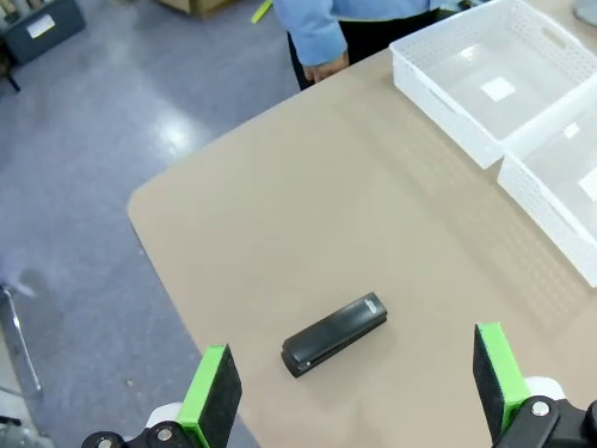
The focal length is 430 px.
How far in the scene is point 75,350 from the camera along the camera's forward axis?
1390 millimetres

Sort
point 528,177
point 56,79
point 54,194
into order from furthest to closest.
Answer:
point 56,79 > point 54,194 > point 528,177

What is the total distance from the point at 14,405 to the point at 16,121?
1.51m

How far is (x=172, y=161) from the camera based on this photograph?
1736 millimetres

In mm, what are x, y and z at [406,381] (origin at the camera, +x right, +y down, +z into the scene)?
(115, 170, 435)

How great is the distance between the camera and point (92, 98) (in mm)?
1991

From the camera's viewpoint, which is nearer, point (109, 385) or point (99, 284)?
point (109, 385)

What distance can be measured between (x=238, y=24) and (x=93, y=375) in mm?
1795

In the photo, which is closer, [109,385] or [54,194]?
[109,385]

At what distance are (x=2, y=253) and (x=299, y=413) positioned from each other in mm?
1770

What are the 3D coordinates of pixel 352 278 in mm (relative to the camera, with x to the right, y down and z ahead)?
(62, 63, 493)

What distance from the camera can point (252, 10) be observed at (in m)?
2.15

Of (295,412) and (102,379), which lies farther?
(102,379)

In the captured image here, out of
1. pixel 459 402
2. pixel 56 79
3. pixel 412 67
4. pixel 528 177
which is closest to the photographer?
pixel 459 402

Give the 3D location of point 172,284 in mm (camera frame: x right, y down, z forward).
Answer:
(-154, 74, 511)

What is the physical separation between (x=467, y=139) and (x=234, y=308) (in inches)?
14.33

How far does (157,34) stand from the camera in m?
2.17

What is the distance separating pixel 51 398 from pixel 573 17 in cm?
189.9

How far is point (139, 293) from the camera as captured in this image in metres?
1.48

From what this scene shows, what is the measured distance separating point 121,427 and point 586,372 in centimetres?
135.3

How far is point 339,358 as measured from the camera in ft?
1.49

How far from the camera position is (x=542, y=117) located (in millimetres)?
480

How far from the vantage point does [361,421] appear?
42.1 cm
